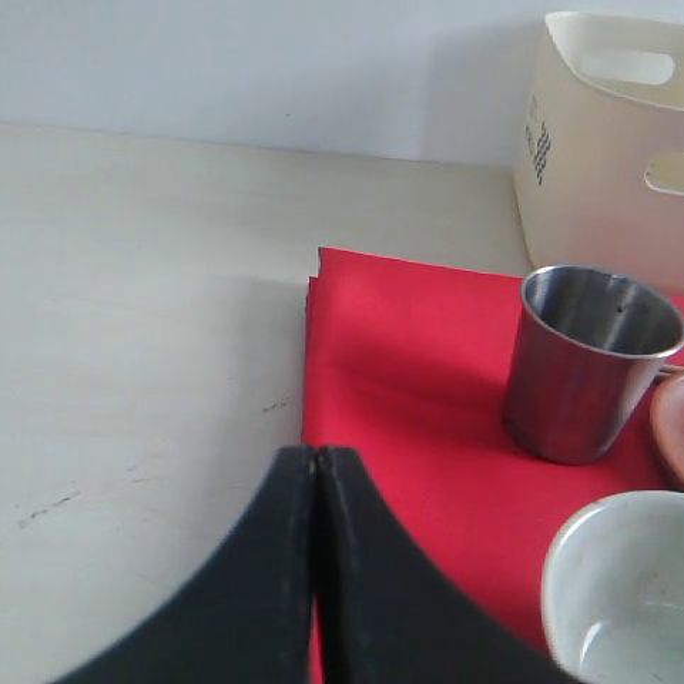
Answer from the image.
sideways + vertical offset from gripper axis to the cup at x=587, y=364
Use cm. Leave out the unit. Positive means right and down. [12.1, 6.2]
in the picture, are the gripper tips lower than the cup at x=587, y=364 yep
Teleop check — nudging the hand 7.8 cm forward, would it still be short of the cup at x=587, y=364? yep
